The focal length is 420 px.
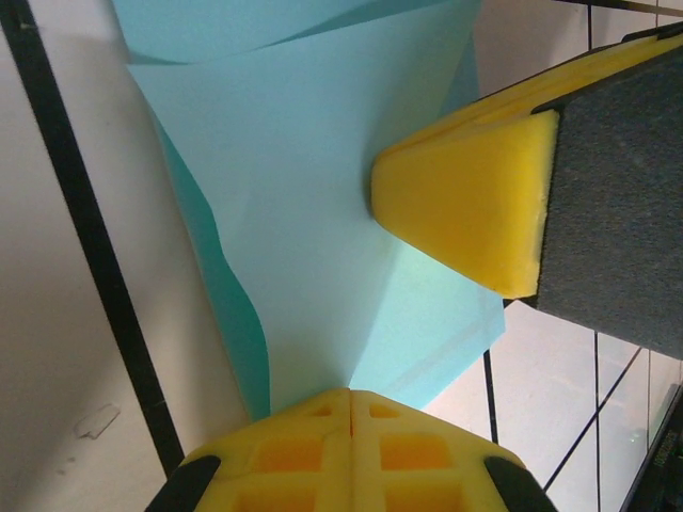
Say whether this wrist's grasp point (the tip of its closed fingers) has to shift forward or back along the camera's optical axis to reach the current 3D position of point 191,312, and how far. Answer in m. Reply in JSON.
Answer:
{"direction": "back", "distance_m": 0.020}

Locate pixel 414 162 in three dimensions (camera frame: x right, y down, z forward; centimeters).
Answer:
(1.5, -1.9, 8.5)

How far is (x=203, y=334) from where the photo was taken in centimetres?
7.6

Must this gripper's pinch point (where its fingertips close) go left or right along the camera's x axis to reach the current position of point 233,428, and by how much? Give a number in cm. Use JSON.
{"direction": "left", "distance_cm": 2.2}

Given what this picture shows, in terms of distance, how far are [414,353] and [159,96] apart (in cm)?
8.7

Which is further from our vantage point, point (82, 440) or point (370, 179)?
point (370, 179)

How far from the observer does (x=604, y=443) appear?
0.787ft

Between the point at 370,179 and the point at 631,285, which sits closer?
the point at 631,285

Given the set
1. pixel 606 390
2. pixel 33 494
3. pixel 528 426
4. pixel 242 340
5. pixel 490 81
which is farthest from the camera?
pixel 606 390

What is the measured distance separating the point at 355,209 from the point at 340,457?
0.174 ft

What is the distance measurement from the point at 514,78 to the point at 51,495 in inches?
6.21

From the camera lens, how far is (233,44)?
7.4 cm

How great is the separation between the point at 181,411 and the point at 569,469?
0.680 feet

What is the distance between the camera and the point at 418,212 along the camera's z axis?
0.285ft

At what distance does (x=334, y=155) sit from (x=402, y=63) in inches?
1.26

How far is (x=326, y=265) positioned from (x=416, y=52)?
0.058 metres

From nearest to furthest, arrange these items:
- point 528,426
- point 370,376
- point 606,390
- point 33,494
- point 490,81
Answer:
1. point 33,494
2. point 370,376
3. point 490,81
4. point 528,426
5. point 606,390

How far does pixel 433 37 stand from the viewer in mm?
108

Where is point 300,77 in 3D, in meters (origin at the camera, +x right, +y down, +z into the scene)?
(-0.008, -0.036, 0.084)

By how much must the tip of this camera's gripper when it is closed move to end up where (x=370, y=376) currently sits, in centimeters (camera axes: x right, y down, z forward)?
(0.6, -0.5, 1.2)

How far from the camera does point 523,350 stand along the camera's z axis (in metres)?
0.160

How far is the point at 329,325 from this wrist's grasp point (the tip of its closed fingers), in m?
0.019

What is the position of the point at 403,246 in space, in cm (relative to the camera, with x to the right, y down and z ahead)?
(1.7, -0.3, 10.9)

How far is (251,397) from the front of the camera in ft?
0.273

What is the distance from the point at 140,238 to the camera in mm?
67

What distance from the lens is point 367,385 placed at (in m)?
0.105

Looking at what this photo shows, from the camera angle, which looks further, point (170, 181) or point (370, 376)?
point (370, 376)
